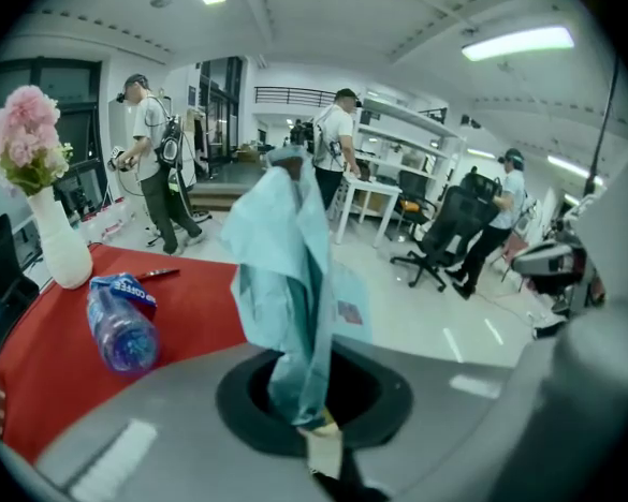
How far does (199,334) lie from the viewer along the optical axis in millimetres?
162

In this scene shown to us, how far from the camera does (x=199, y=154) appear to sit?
2.81 metres

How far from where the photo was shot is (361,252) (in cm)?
186.7

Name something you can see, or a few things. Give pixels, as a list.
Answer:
- wrapper (287, 266)

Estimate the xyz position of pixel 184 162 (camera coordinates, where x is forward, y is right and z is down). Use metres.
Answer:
(2.081, -2.190, -1.529)

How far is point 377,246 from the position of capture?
1994 mm

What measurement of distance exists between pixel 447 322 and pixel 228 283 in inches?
68.05

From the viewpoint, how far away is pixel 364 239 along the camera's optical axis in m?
2.15

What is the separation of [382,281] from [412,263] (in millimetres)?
468

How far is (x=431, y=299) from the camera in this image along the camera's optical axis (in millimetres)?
1375

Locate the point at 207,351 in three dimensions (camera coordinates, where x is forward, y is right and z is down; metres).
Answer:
(0.148, -0.123, 0.118)

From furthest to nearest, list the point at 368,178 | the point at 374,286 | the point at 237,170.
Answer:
the point at 237,170
the point at 368,178
the point at 374,286

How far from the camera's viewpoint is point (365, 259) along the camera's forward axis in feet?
5.80

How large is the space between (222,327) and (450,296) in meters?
2.08

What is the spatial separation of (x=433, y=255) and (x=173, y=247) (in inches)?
93.87

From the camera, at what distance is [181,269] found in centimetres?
24.2

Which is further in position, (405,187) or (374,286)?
(405,187)

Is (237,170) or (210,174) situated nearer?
(210,174)
